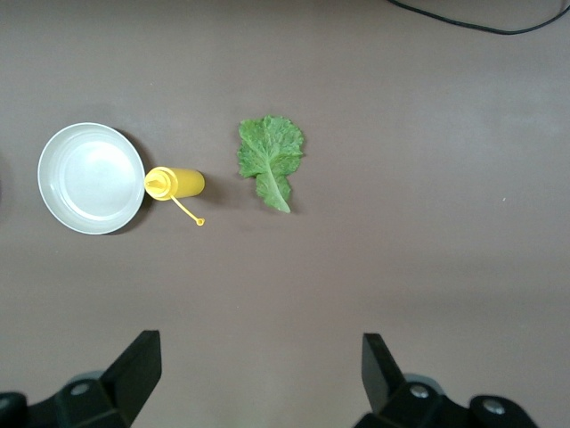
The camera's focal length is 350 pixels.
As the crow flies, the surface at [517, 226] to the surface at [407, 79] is 32.1 cm.
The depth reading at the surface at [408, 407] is 9.7 cm.
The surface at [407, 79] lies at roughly 58.5 cm from the camera.
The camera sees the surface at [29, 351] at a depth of 68.4 cm.
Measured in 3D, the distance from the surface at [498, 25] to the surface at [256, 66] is 41.0 cm.
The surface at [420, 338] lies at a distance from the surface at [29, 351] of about 76.5 cm.
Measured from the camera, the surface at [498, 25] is 56.7 cm away.
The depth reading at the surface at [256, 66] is 59.7 cm.
